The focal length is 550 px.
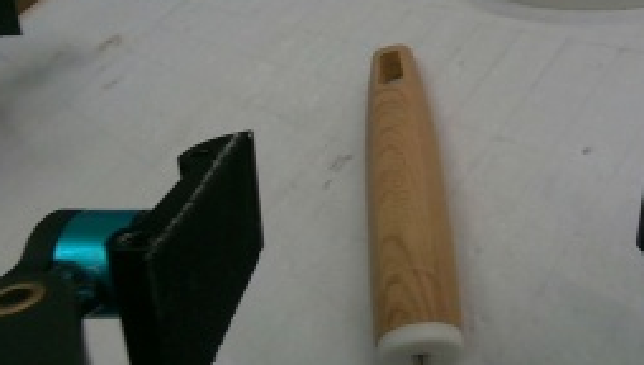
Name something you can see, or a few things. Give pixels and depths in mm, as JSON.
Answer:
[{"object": "wooden handle", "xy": [406, 209], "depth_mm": 147}]

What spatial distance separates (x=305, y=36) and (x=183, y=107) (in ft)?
0.22

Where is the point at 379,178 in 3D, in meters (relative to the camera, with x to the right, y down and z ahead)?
(0.017, -0.001, 0.160)

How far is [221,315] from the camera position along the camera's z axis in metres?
0.08

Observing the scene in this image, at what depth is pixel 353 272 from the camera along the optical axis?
0.17 metres

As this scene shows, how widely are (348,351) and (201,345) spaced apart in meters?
0.08

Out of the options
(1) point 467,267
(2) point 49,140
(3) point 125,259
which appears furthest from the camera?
(2) point 49,140

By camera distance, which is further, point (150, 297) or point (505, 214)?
point (505, 214)

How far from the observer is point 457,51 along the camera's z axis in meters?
0.20

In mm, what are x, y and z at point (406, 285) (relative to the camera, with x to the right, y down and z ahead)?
(20, 24, 131)

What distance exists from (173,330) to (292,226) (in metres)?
0.12

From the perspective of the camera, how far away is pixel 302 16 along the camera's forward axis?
27.7 cm

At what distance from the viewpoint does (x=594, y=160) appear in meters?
0.15

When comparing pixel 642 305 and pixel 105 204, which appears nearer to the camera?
pixel 642 305

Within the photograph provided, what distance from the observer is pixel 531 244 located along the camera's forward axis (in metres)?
0.14

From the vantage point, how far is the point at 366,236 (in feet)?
0.56

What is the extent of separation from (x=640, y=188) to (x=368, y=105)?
0.302 feet

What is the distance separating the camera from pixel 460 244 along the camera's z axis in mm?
153
